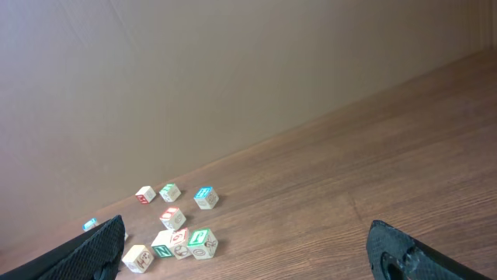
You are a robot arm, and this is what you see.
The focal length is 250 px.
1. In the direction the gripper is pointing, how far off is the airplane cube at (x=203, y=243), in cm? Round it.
19
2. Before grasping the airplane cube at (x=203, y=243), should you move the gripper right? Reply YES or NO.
NO
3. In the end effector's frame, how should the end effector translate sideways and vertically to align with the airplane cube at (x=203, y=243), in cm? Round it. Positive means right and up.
(-6, -21)
